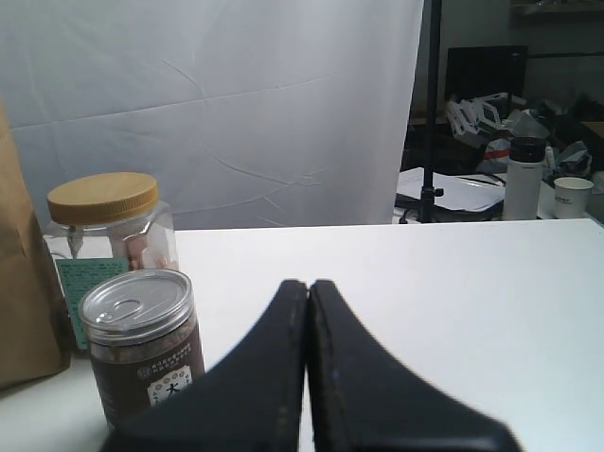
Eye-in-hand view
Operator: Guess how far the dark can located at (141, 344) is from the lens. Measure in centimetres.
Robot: 30.8
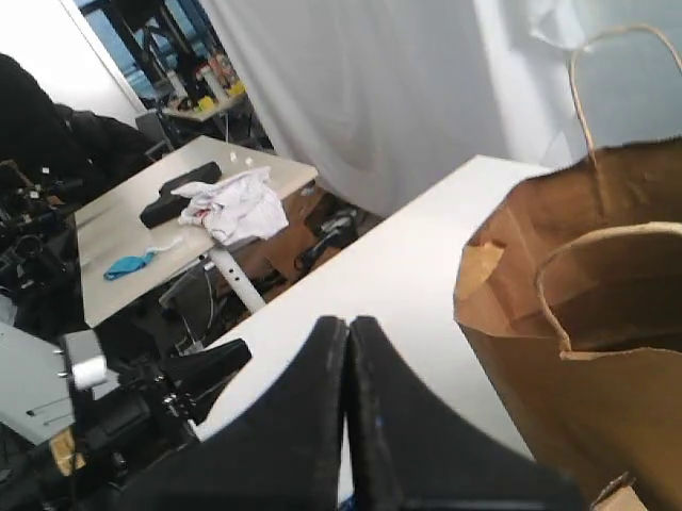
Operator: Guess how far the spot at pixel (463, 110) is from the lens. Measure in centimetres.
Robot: 135.4
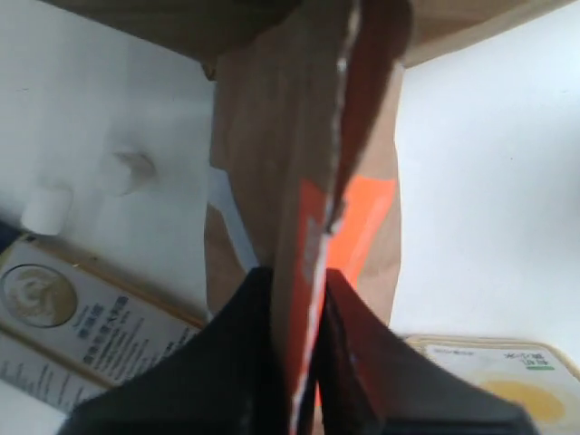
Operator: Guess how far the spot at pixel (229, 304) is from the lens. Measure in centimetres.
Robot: 9.4
